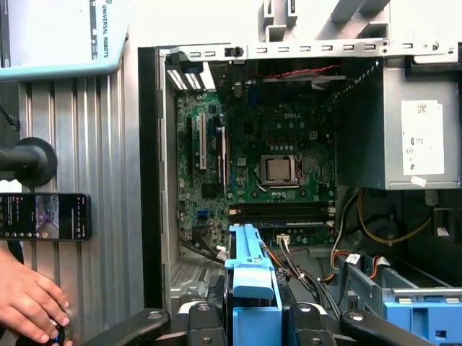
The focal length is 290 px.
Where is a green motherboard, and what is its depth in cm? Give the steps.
Location: (257, 154)
Edges: (178, 169), (333, 166)
Size in pixels = √((333 − 178)² + (169 − 166)²) = 155 px
Real size ≈ 24.2 cm
Depth = focal length × real size ÷ size in pixels = 290 × 24.2 ÷ 155 = 45.3 cm
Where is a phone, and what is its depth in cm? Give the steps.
Location: (31, 216)
Edges: (45, 240), (46, 193)
Size in pixels = √((46 − 45)² + (240 − 193)²) = 47 px
Real size ≈ 7.7 cm
Depth = focal length × real size ÷ size in pixels = 290 × 7.7 ÷ 47 = 47.5 cm
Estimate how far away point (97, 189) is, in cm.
47.0
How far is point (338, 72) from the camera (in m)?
0.308
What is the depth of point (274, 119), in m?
0.443
